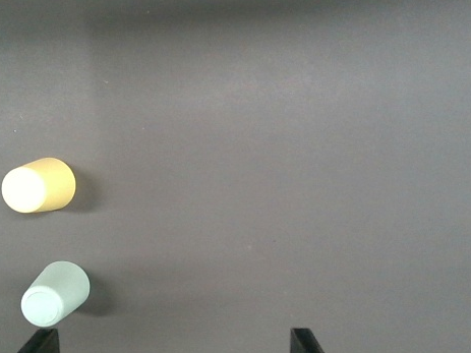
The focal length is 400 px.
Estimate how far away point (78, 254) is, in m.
0.583
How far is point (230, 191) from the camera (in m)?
0.563
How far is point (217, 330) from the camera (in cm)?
59.5
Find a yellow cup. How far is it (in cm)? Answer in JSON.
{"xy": [40, 186], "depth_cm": 48.6}
